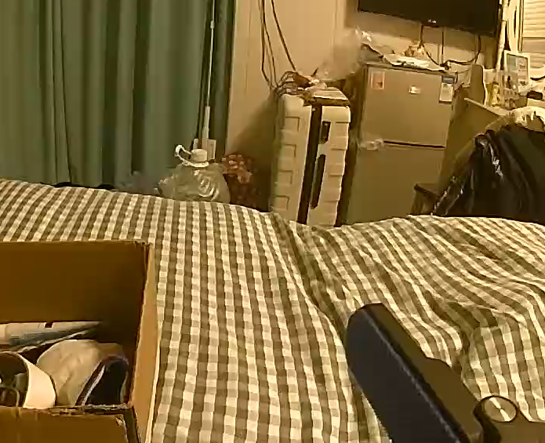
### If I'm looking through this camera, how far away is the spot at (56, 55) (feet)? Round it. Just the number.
7

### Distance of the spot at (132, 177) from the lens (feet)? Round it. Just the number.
7

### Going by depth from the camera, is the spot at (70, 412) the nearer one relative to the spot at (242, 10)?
Yes.

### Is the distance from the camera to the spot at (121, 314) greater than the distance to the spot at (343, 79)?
No.

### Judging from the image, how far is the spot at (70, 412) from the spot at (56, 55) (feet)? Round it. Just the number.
7

